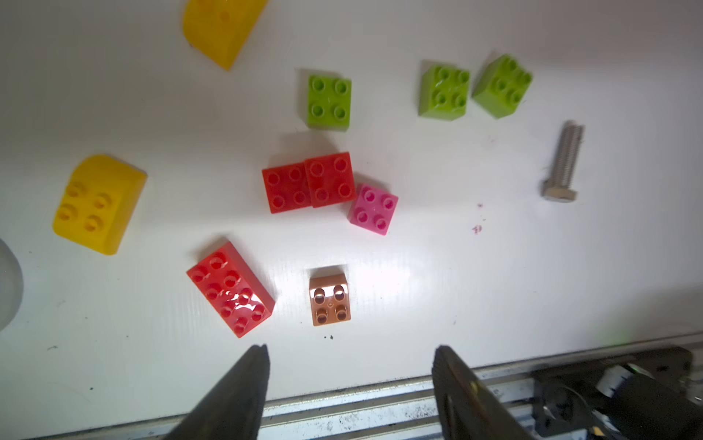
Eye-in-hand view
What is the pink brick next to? The pink brick is next to a red brick.
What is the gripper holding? Nothing
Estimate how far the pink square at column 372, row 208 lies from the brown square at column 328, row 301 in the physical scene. Around 0.078 metres.
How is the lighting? Bright, with glare on the surface
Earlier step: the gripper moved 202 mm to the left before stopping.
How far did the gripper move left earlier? 202 mm
